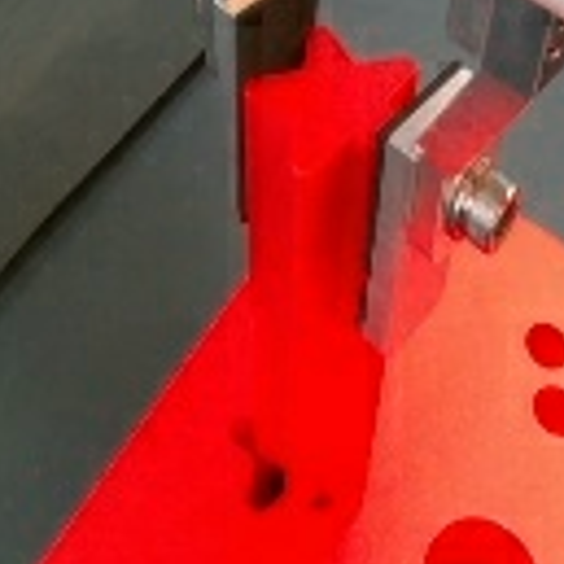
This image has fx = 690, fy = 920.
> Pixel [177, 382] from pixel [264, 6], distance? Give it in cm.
11.6 cm
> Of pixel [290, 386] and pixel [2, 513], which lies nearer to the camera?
pixel [290, 386]
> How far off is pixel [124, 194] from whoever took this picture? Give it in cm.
33.5 cm
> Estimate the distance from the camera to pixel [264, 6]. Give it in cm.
13.2 cm
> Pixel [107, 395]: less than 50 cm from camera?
yes
